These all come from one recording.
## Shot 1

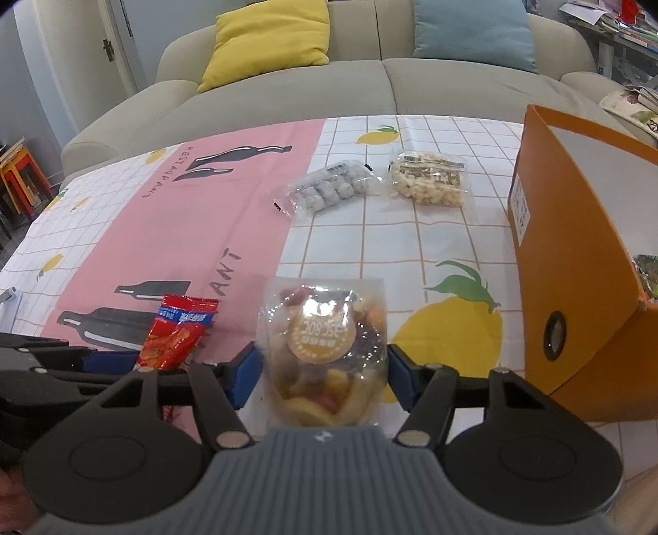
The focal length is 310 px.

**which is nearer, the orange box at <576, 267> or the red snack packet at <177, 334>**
the orange box

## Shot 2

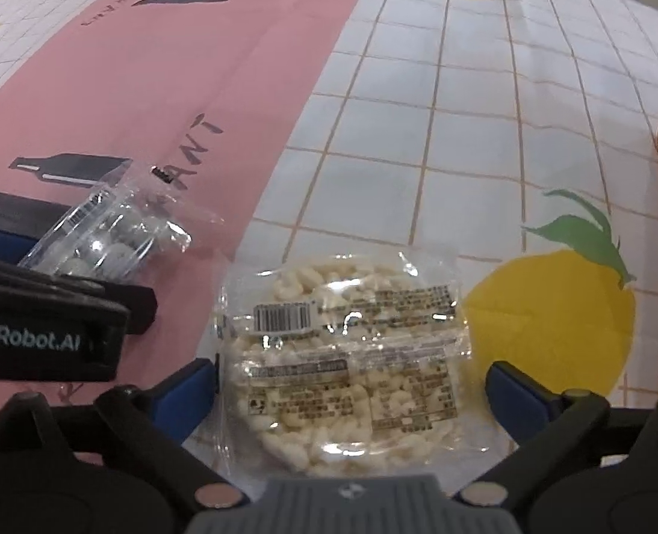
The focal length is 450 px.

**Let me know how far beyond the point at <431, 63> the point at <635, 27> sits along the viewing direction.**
5.2 cm

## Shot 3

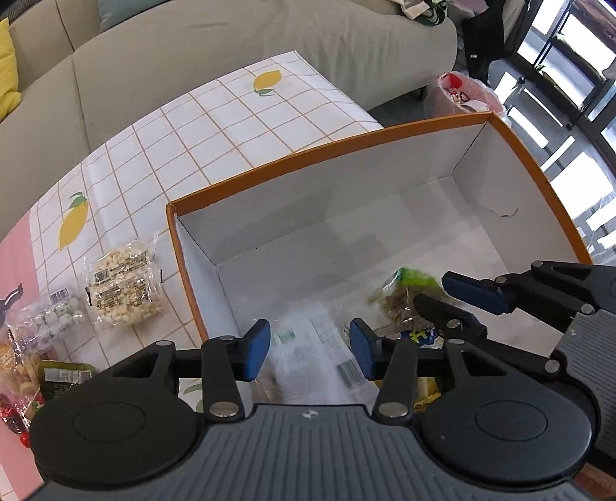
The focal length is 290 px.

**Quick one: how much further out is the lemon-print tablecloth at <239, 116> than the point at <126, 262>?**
10.2 cm

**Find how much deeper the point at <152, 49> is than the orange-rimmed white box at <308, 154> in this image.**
22.3 cm

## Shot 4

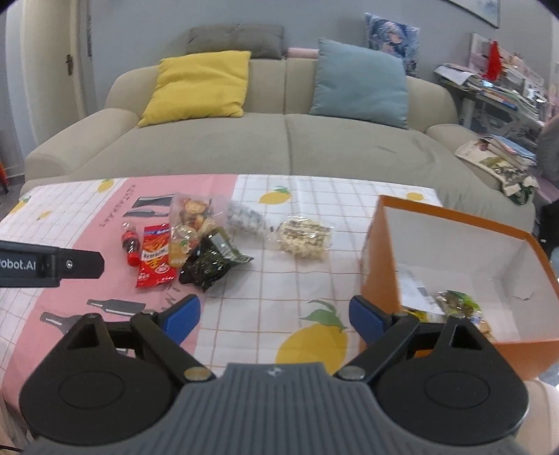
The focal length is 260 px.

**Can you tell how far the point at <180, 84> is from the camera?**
93.9 cm

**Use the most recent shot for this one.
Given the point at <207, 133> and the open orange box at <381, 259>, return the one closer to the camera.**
the open orange box at <381, 259>

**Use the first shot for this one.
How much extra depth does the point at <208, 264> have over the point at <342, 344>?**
14.9 cm

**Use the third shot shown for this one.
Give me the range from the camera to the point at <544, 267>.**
13.0 cm

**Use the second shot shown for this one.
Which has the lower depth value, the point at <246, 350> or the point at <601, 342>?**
the point at <246, 350>

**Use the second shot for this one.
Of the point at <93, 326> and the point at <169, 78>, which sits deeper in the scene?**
the point at <169, 78>

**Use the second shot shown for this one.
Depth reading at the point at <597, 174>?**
20.7 cm

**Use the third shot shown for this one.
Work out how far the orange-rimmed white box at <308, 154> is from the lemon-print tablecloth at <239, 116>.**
22.3 cm

